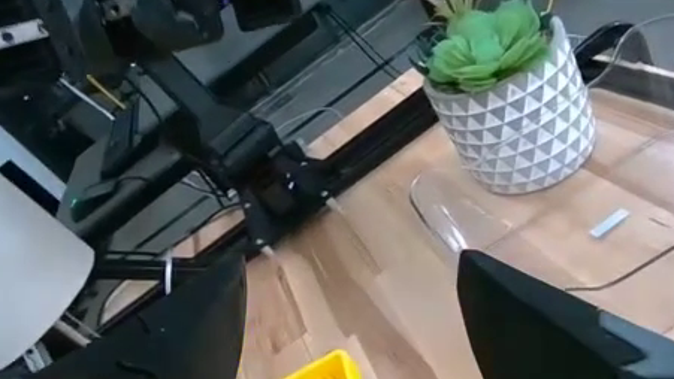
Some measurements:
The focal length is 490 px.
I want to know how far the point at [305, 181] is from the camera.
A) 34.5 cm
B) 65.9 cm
B) 65.9 cm
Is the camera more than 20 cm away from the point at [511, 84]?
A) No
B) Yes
B) Yes
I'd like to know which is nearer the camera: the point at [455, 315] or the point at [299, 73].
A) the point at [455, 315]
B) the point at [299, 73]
A) the point at [455, 315]
